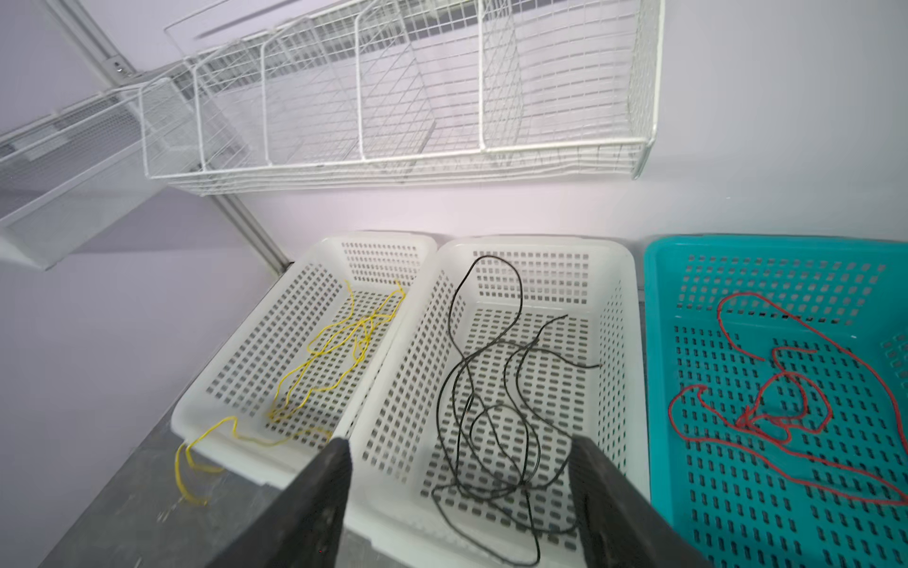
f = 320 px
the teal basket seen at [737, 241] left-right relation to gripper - Right
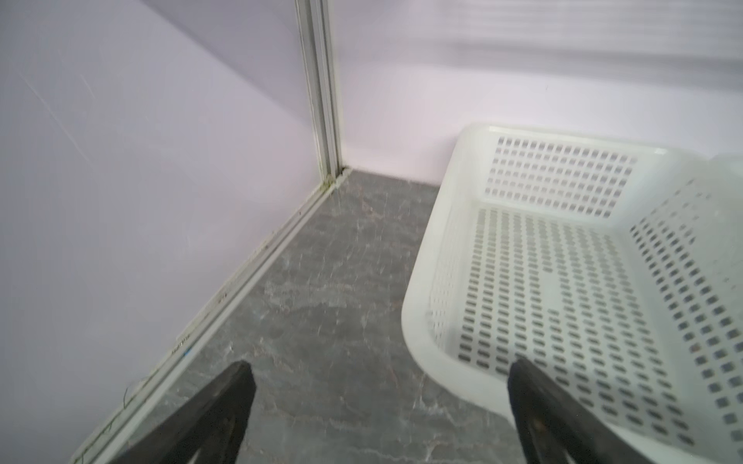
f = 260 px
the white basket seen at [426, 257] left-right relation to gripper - Right
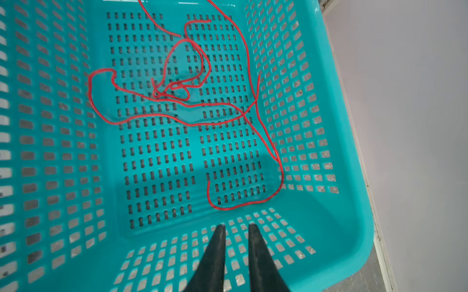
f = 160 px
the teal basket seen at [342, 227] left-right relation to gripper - Right
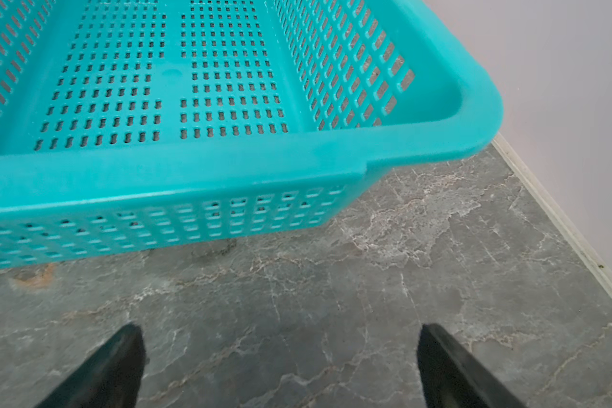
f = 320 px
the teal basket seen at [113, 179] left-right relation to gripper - Left
